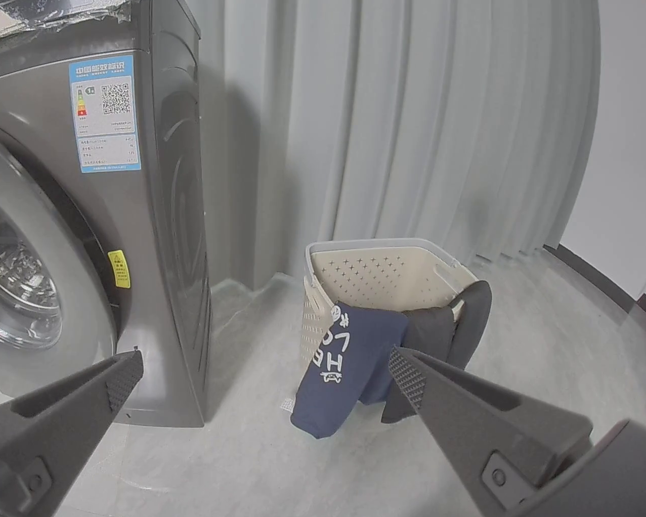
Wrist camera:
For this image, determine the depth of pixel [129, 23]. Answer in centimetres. It's roughly 12.6cm from the lens.
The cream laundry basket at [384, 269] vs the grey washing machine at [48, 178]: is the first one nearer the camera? no
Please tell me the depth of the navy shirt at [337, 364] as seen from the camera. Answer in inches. Somewhere near 18.3in.
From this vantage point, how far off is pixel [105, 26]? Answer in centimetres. 11.8cm, roughly.
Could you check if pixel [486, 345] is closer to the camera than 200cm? yes
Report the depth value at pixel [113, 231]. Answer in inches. Pixel [113, 231] sits about 8.9in away.
